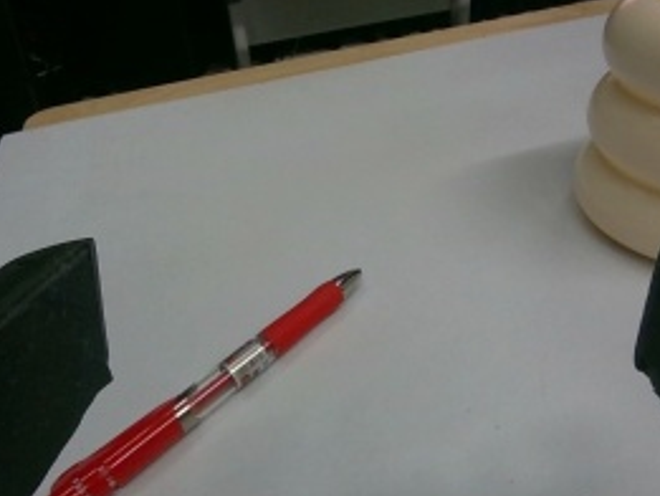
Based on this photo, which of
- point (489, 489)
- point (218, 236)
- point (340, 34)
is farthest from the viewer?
point (340, 34)

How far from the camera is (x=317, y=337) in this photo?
21.9 cm

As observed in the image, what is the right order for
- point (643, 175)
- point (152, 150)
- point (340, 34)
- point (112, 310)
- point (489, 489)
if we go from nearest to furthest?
point (489, 489) → point (643, 175) → point (112, 310) → point (152, 150) → point (340, 34)

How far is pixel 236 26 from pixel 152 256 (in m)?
1.57

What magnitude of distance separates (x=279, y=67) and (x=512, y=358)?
403mm

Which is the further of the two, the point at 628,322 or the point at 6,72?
the point at 6,72

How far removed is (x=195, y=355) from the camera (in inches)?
8.51

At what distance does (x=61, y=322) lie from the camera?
76 mm

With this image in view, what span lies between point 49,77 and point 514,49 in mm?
1525

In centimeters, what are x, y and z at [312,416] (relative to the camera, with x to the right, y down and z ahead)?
(-0.6, 5.8, 19.0)

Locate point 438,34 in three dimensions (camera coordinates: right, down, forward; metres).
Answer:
(0.111, -0.219, 0.560)

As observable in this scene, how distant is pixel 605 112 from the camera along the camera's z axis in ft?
0.76

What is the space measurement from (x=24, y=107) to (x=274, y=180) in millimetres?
1212

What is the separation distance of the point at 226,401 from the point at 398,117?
0.784ft

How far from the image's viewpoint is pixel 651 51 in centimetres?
20.0

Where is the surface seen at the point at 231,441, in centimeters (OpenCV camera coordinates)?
(-3.3, 6.5, 18.5)

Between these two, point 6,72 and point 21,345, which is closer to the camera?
point 21,345

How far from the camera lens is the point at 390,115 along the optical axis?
37.4 centimetres

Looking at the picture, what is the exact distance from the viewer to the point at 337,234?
271 mm

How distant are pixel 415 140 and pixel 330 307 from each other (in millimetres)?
159

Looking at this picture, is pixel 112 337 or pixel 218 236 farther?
pixel 218 236

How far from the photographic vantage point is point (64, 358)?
0.250ft

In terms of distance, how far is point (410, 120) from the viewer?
0.36 meters
